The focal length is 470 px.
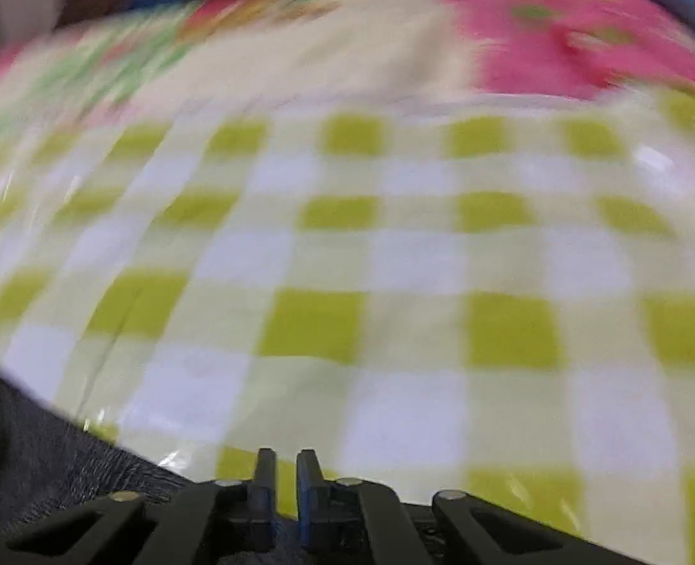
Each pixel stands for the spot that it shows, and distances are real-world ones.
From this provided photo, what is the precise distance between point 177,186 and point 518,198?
0.879ft

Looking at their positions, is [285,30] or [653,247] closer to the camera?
[653,247]

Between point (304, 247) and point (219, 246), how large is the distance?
0.057m

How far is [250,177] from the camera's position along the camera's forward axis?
0.378 meters

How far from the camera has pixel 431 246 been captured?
299mm

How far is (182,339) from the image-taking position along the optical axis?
0.808 ft

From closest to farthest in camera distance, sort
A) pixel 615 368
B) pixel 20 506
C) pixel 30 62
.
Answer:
pixel 20 506, pixel 615 368, pixel 30 62

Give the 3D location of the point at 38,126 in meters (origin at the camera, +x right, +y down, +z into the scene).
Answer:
(-0.393, -0.223, 0.507)

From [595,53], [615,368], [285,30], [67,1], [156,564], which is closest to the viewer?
[156,564]

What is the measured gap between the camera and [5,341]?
24.7 cm

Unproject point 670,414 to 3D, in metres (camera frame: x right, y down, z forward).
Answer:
(0.162, 0.056, 0.187)

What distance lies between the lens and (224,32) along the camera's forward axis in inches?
27.37

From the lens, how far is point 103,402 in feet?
0.702

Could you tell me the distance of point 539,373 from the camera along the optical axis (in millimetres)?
218

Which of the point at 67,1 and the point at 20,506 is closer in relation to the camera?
the point at 20,506

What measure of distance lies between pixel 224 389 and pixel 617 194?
0.313m

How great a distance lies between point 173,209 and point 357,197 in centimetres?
14.1

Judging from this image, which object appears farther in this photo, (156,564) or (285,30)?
(285,30)

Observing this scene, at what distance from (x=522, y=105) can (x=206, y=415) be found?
0.389 metres

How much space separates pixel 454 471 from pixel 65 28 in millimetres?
2463

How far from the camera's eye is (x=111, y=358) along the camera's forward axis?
0.774ft

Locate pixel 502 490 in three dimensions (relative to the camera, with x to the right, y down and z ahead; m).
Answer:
(0.067, 0.083, 0.176)

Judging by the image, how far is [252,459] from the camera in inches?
7.63
